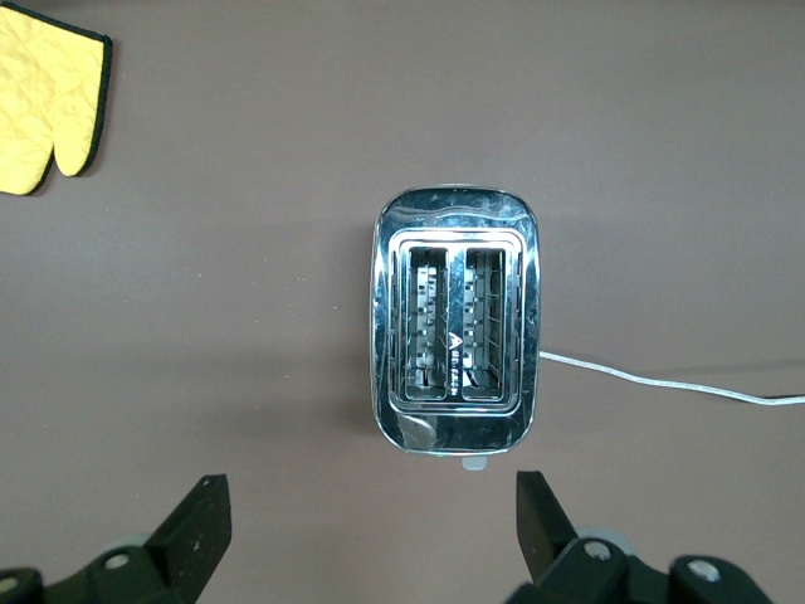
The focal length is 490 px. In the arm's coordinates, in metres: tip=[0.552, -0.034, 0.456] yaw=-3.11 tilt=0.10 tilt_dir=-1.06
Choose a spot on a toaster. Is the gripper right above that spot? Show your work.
Toaster: pixel (455, 321)
Spot straight below the gripper: (405, 360)
Gap right in the image ≈ 0.046 m
Gap up in the image ≈ 0.036 m
Image right, in the arm's axes = (cos(yaw), sin(yaw)) = (cos(-3.11), sin(-3.11)) = (-1.000, -0.032)
Image up, in the arm's axes = (-sin(yaw), cos(yaw)) = (0.032, -1.000)
Move = gap right × image right + gap up × image up = 0.046 × (-1.000, -0.032) + 0.036 × (0.032, -1.000) = (-0.045, -0.037) m
Target = tip + move = (0.552, -0.034) + (-0.045, -0.037) = (0.507, -0.071) m
Distance to move = √((-0.045)² + (-0.037)²) = 0.058 m
Lined up (within 0.02 m)? 0.058 ≥ 0.02, so no
